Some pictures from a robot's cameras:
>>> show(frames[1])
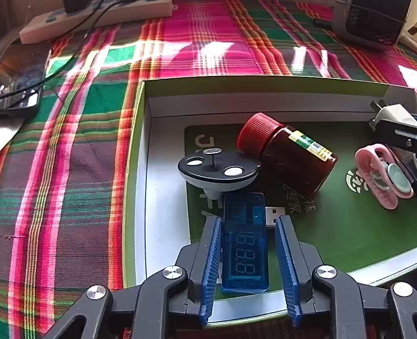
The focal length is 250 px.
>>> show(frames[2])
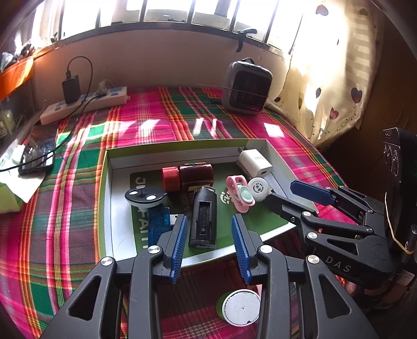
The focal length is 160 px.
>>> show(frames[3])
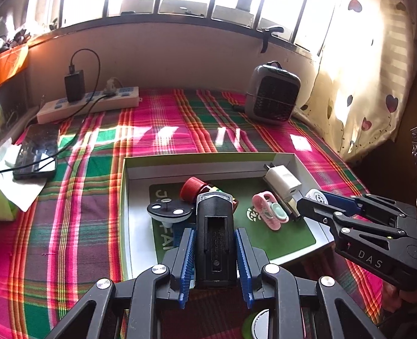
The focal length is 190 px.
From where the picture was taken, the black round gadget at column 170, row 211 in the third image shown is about seventeen centimetres away.
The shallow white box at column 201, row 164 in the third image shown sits twenty-three centimetres from the camera.
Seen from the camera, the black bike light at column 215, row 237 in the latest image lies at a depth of eleven centimetres.
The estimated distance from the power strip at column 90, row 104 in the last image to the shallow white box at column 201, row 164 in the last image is thirty centimetres.
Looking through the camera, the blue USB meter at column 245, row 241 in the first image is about twelve centimetres away.
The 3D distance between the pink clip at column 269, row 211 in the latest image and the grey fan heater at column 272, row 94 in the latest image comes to twenty-eight centimetres.
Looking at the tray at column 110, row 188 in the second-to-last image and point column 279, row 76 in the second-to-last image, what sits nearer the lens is the tray at column 110, row 188 in the second-to-last image.
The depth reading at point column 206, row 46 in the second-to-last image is thirty-eight centimetres.
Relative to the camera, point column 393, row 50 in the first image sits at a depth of thirty-two centimetres.
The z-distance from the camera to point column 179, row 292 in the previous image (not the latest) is twelve centimetres.
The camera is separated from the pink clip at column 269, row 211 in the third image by twenty centimetres.
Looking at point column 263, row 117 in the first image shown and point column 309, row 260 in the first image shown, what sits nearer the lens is point column 309, row 260 in the first image shown.
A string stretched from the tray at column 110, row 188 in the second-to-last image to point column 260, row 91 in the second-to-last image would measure thirty-eight centimetres.
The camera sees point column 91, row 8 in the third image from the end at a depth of thirty centimetres.
